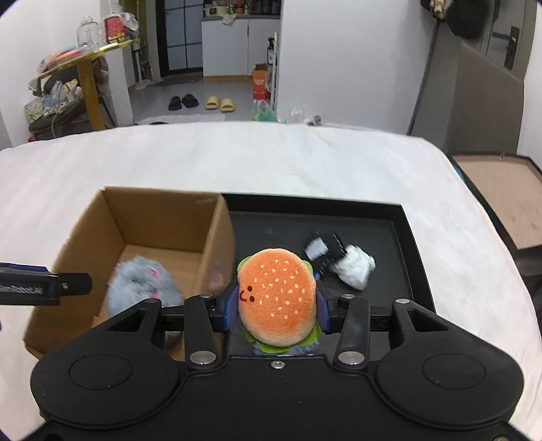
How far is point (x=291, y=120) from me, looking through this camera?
136.5 centimeters
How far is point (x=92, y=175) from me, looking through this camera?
43.4 centimeters
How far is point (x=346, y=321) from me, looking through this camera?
7.5 centimeters
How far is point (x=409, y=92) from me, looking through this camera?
128.9 centimeters
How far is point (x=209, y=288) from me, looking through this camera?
19.4 centimeters
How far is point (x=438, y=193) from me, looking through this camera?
42.4 centimeters
